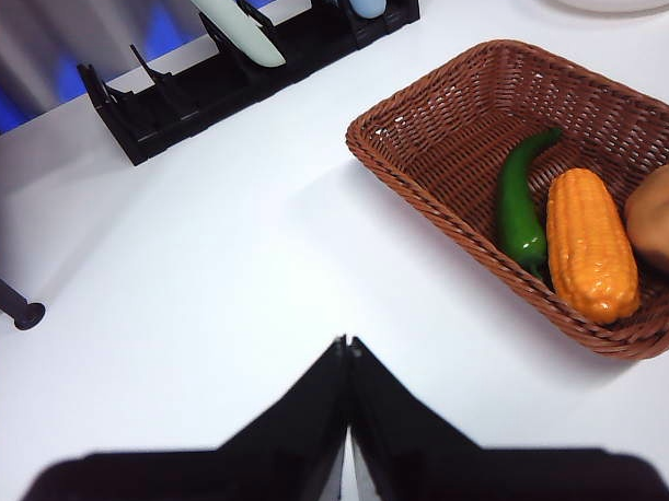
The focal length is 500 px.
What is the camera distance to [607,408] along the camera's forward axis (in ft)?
1.017

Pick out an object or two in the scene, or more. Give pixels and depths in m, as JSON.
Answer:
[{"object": "tan potato", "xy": [659, 219], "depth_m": 0.298}, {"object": "orange corn", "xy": [588, 245], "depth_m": 0.308}, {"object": "basket", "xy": [427, 166], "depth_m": 0.459}, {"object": "green cucumber", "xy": [520, 199], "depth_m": 0.371}]

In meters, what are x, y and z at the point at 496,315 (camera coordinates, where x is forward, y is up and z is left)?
(0.366, -0.048, -0.120)

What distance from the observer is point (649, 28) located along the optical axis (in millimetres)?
533

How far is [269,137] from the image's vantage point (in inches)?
22.35

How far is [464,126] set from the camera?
479mm

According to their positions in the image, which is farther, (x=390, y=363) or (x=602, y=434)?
(x=390, y=363)

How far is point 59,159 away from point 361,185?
0.401 m

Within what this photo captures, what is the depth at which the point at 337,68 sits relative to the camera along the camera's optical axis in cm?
62.3

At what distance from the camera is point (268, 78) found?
1.979ft

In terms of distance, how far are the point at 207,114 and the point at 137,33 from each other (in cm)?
22.8

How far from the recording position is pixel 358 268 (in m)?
0.424

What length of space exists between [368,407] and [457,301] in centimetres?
30.4

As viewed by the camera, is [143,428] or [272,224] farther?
[272,224]

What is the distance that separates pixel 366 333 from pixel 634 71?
0.386 m

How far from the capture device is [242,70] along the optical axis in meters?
0.585

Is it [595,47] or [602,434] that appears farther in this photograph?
[595,47]

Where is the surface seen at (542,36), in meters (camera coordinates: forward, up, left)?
(0.568, 0.245, -0.238)
